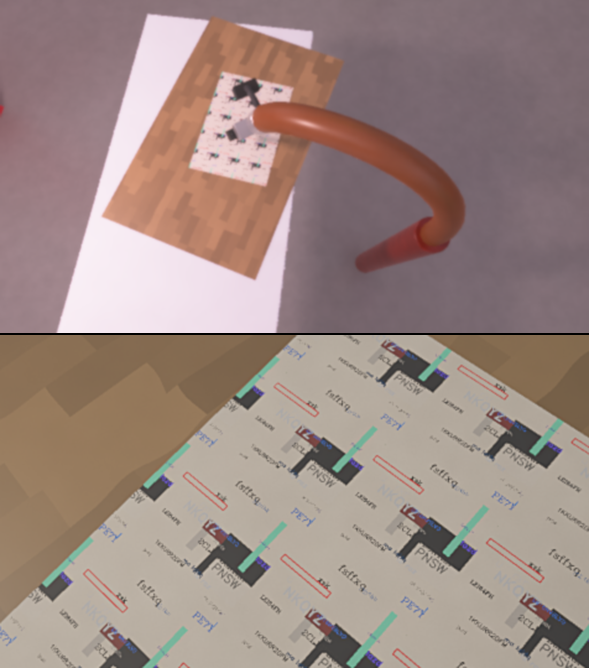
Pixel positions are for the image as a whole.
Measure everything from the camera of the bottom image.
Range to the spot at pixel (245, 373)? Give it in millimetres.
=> Maybe 274 millimetres.
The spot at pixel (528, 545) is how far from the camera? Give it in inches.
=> The depth is 9.0 inches.
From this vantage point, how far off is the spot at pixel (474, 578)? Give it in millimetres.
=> I'd estimate 224 millimetres.
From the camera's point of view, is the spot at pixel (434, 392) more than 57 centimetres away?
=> Nope
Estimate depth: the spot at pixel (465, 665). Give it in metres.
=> 0.212 metres, roughly.
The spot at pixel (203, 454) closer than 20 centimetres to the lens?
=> Nope
